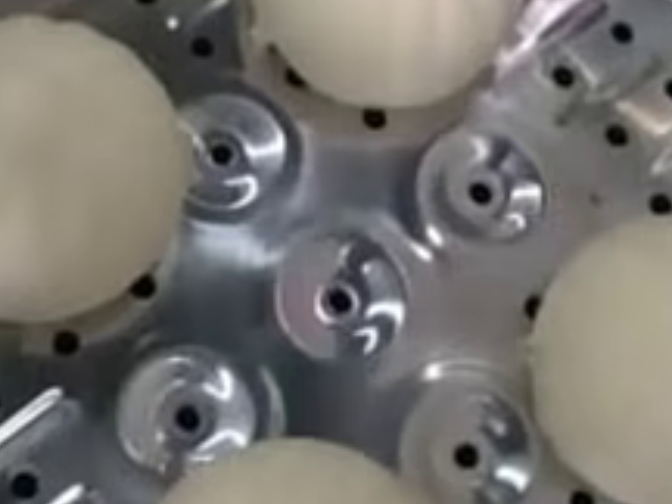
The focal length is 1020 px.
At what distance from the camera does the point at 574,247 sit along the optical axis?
285mm

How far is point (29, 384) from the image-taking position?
249 millimetres

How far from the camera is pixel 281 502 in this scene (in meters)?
0.232

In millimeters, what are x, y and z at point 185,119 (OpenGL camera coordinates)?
(-42, 36, -281)

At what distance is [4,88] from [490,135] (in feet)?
0.435

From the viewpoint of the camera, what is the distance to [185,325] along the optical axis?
0.859 ft

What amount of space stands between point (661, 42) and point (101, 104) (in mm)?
162

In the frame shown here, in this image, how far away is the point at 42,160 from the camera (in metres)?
0.231

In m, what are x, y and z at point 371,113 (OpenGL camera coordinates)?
(0.009, 0.038, -0.291)

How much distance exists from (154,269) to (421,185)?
0.252 feet

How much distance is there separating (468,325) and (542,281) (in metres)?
0.024

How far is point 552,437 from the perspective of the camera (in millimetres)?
259

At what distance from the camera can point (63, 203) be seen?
233 mm

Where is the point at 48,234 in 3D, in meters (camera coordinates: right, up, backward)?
(-0.067, 0.004, -0.233)

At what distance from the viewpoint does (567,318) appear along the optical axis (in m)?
0.249

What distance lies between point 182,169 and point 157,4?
60 mm

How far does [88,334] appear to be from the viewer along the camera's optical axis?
25.6 centimetres

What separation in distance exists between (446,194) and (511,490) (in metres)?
0.081
